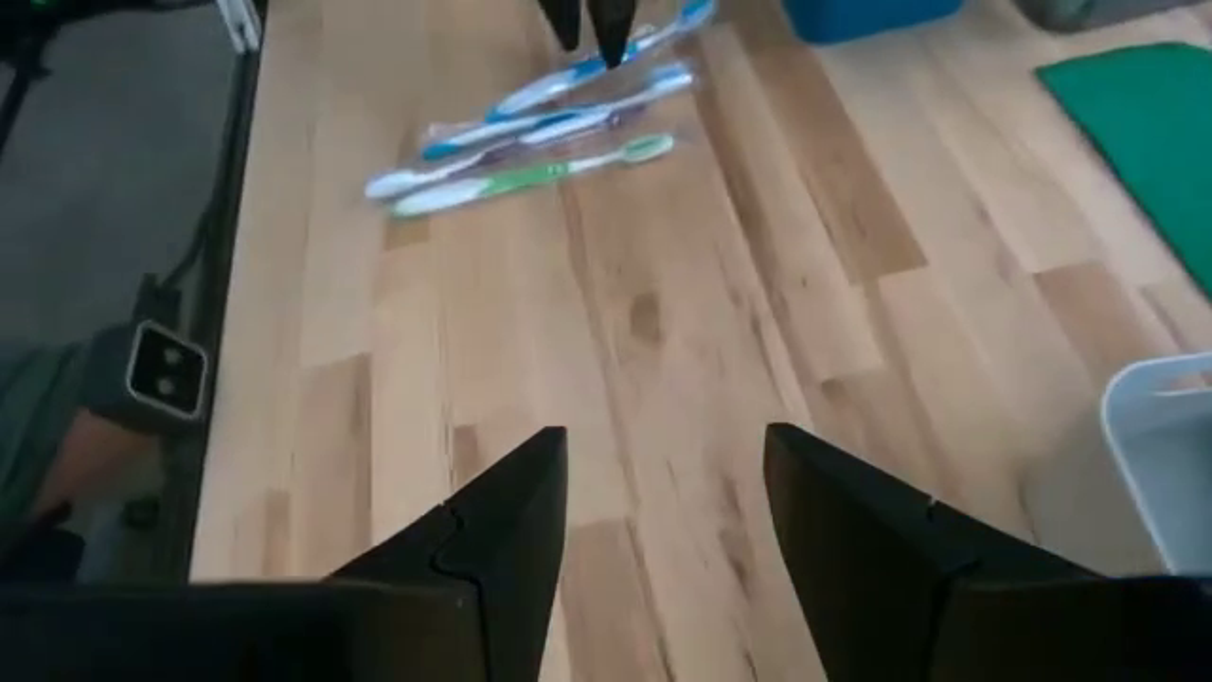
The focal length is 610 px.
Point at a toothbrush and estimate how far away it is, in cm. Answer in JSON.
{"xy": [646, 148], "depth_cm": 38.8}
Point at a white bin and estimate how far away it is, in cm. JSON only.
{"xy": [1118, 499], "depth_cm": 19.3}
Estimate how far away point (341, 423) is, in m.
0.33
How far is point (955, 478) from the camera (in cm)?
27.4
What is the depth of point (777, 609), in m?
0.26
